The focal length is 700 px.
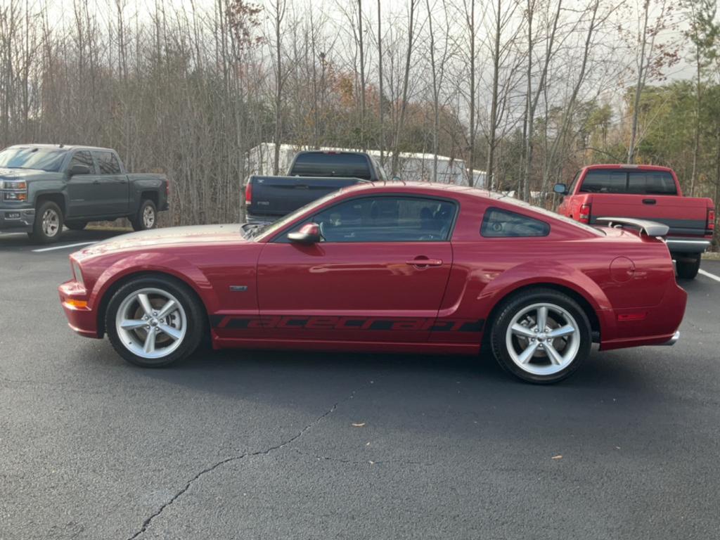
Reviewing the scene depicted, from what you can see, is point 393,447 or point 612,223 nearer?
point 393,447

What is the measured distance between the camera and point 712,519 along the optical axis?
318 cm

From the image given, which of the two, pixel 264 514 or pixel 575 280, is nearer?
pixel 264 514

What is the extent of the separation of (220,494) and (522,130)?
48.7 feet

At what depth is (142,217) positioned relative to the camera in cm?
1590

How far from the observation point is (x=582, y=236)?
17.1 feet

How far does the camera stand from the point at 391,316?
511cm

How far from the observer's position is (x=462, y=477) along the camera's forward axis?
3.55 meters

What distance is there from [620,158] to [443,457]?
20.0m

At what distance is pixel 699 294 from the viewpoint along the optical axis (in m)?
9.34

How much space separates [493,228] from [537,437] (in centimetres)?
172

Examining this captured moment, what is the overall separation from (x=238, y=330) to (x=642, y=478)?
2931mm

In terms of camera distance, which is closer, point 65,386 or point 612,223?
point 65,386

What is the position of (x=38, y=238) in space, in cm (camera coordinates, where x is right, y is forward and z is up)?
(-598, 1297, 58)

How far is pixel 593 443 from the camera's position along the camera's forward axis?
4055mm

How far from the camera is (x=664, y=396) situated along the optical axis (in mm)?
4941

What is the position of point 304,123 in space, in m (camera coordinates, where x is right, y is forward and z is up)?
(-1.40, 17.52, 3.68)

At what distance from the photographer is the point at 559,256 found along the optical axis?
5070 mm

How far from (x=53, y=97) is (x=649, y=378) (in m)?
18.8

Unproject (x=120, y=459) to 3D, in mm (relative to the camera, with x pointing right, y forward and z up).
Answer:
(-1251, 3643, -990)

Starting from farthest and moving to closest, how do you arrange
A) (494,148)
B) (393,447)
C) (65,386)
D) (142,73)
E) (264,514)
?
1. (142,73)
2. (494,148)
3. (65,386)
4. (393,447)
5. (264,514)

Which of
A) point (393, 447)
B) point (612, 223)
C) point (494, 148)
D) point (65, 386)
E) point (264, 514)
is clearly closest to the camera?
point (264, 514)

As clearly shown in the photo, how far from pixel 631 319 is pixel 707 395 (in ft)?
2.43
